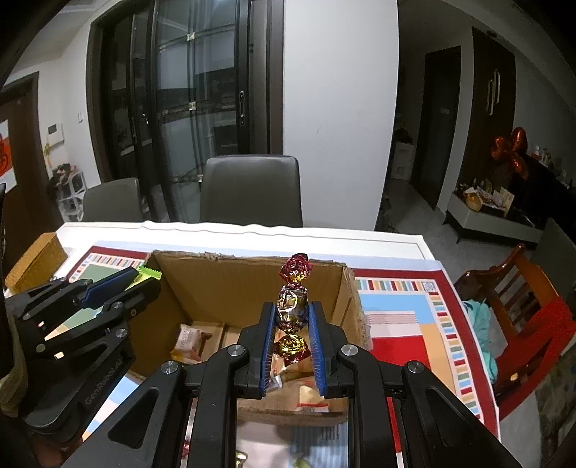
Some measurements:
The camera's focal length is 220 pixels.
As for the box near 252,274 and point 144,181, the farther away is point 144,181.
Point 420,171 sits 2621 mm from the camera.
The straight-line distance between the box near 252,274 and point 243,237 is 301 mm.
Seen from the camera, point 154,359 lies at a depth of 215 mm.
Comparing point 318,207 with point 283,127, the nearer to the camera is point 283,127.
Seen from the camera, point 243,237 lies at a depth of 523 mm.
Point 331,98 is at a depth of 916 mm.
